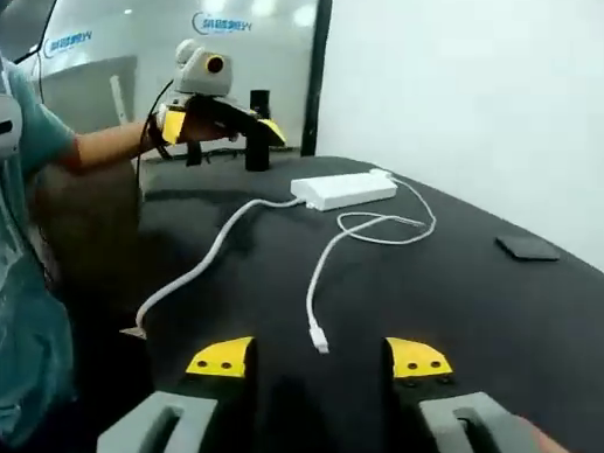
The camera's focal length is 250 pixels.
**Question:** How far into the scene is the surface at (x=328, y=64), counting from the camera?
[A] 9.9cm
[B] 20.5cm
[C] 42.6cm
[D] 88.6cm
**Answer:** D

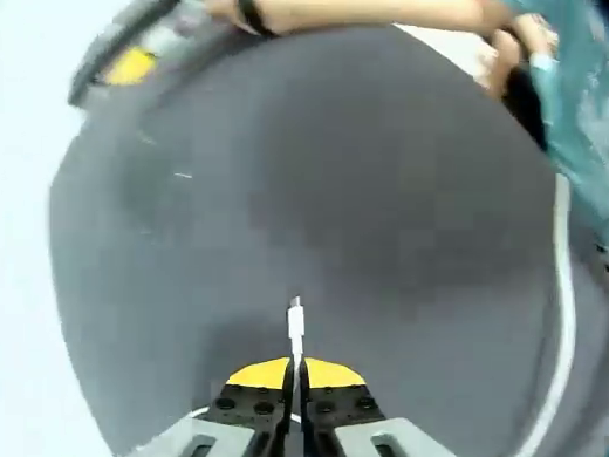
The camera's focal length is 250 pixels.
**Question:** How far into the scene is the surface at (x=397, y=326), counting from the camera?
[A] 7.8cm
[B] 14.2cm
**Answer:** B

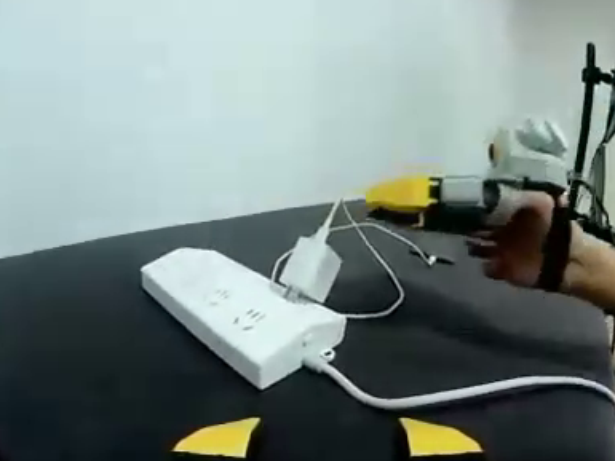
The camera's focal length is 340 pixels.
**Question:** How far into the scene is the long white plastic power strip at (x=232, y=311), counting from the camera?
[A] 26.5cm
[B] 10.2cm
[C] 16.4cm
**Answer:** A

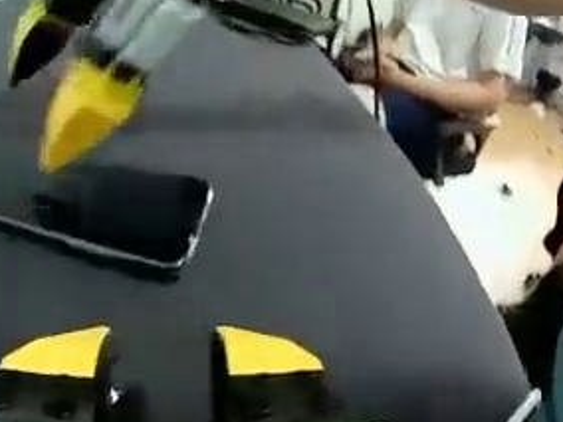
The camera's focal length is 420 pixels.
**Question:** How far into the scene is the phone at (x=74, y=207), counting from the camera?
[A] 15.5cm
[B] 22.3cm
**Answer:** B

